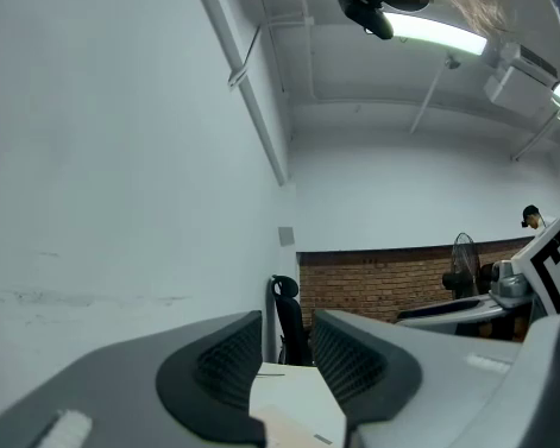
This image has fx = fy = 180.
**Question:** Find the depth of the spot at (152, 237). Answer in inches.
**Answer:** 15.7 in

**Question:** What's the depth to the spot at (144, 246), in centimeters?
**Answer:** 37.1 cm

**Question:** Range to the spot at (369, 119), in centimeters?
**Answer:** 212.3 cm

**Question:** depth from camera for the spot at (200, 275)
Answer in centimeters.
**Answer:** 57.5 cm

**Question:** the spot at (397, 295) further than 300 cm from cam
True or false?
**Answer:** false

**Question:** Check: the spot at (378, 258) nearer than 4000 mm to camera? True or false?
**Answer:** true

